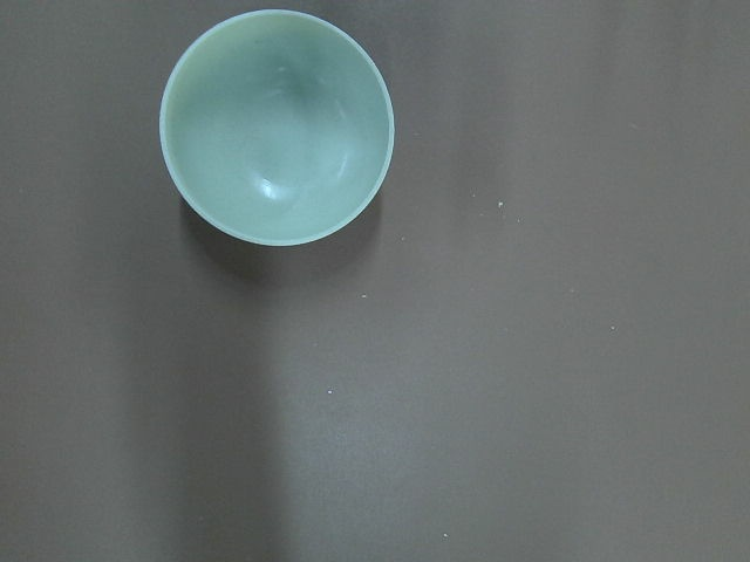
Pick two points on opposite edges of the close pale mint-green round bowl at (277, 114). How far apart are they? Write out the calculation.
Real size ≈ 13.5 cm
Edges: (159, 127), (393, 127)
Size in the image = 393 - 159 = 234 px
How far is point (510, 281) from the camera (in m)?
0.386
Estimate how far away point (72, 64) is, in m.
0.358
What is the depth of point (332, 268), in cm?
37.8
